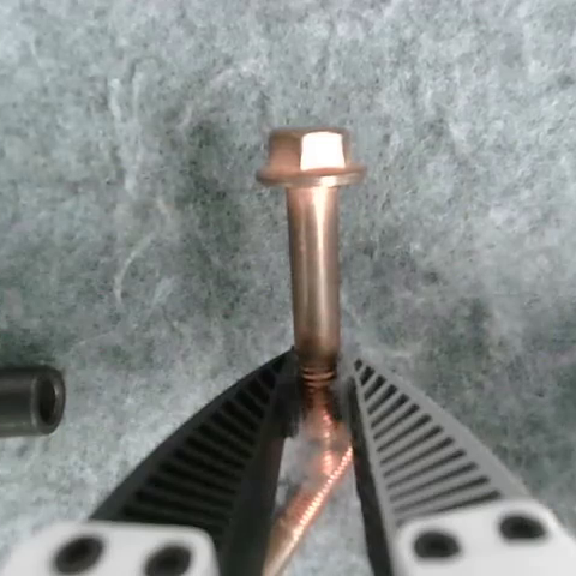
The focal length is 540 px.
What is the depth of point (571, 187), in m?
0.15
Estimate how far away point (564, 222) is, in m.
0.15
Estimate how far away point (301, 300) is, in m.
0.11
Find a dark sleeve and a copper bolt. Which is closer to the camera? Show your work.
Dark sleeve: at (7, 400), depth ~ 13.3 cm
Copper bolt: at (315, 257), depth ~ 10.4 cm
Comparison: 10.4 < 13.3
Answer: copper bolt
